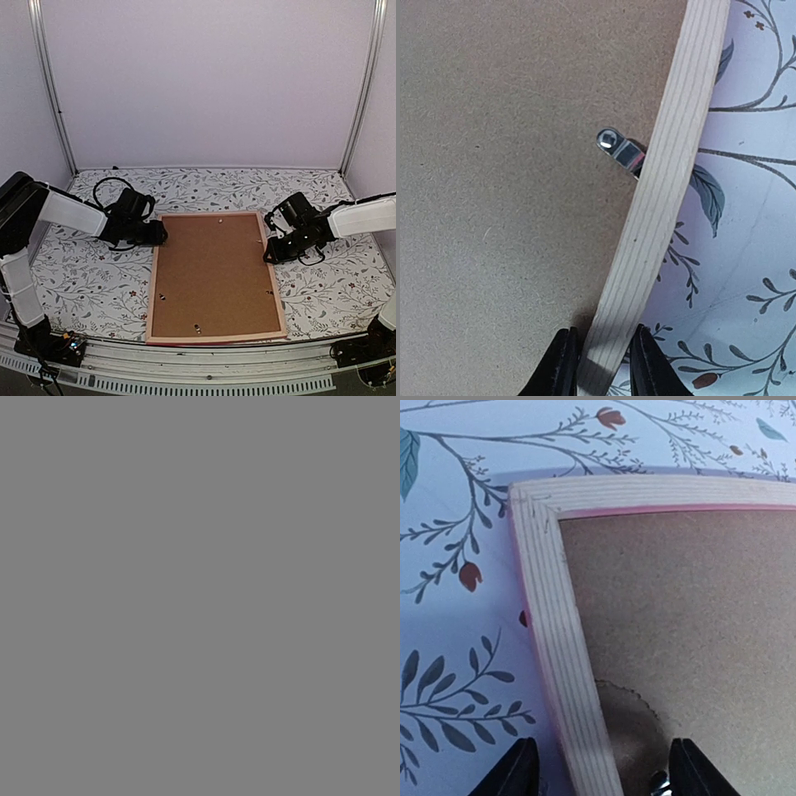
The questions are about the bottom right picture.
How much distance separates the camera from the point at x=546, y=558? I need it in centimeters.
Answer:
About 9.4 centimeters
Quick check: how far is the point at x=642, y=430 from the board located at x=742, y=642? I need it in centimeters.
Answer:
About 11.2 centimeters
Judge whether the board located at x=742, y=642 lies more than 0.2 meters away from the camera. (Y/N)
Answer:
N
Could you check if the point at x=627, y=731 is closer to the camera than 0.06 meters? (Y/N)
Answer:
N
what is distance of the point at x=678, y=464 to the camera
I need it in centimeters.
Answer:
About 14.3 centimeters
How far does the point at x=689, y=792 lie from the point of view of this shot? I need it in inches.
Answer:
About 2.8 inches
